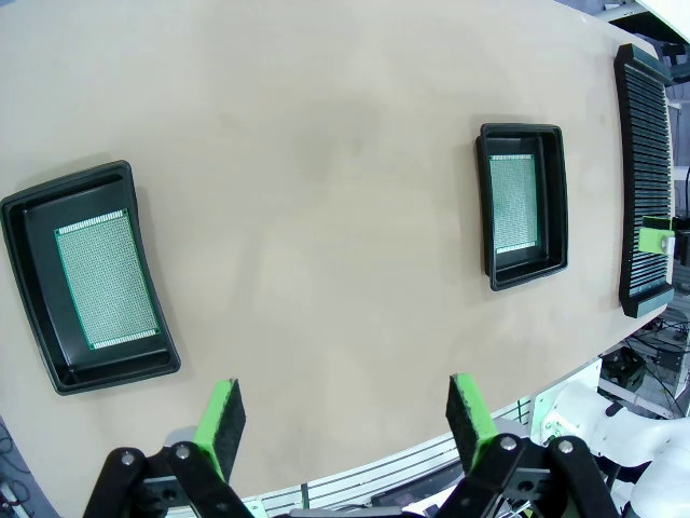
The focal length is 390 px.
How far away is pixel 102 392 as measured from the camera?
32.6 cm

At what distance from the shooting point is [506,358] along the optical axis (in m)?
0.496

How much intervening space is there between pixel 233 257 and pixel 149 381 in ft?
0.504

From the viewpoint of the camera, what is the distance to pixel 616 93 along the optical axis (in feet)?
1.664

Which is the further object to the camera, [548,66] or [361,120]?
[548,66]

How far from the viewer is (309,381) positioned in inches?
15.78

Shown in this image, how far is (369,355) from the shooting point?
420mm

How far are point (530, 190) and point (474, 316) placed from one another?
180mm

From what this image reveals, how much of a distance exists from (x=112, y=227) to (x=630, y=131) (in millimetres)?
745

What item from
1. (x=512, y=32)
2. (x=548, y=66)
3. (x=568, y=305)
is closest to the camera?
(x=512, y=32)

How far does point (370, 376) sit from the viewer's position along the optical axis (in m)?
0.425

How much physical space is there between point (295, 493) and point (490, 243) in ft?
1.659

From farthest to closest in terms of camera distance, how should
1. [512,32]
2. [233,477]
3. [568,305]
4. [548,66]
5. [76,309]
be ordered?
[568,305], [548,66], [512,32], [233,477], [76,309]

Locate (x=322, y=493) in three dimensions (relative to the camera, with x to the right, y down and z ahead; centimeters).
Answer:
(-4.0, 39.9, 59.4)

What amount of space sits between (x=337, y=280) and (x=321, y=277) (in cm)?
1.7

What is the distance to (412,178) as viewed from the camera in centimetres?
40.2

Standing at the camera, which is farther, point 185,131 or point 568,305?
point 568,305

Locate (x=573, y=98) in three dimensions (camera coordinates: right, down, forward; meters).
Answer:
(0.335, -0.243, 0.469)

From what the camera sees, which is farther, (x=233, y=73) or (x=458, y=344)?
(x=458, y=344)

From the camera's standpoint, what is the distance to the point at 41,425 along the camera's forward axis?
30.3cm

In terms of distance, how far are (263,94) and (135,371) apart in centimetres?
28.3

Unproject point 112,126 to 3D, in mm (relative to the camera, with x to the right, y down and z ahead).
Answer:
(-211, -123, 292)

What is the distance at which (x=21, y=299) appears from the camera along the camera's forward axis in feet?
0.926
